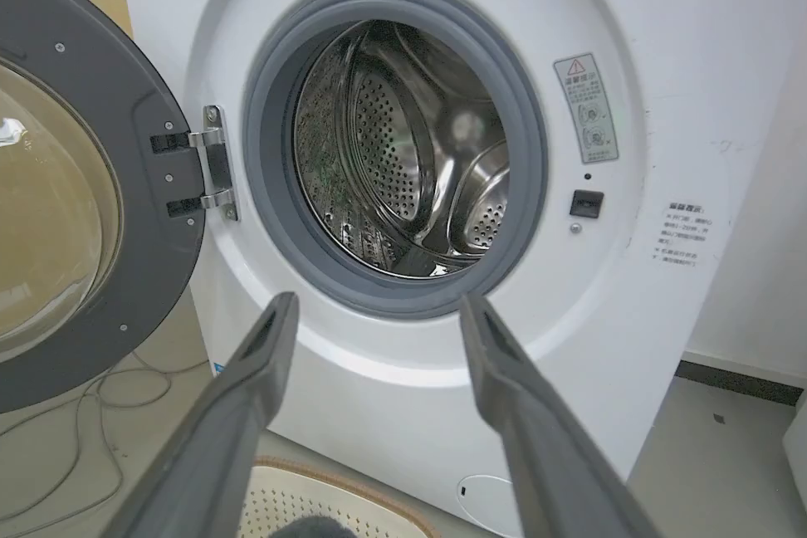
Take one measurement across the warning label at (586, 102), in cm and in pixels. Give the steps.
Physical size ≈ 7.8 cm
Endpoints: (573, 57), (603, 160)
Size in the image = √((603 - 573)² + (160 - 57)²) = 107 px
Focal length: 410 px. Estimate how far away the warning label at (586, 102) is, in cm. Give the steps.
Distance = focal length · physical size / size in the image = 410 · 7.8 / 107 = 29.9 cm
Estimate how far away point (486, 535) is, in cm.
56.2
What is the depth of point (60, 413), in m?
0.780
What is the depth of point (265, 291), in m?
0.558
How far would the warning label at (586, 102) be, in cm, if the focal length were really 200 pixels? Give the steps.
Distance = focal length · physical size / size in the image = 200 · 7.8 / 107 = 14.6 cm
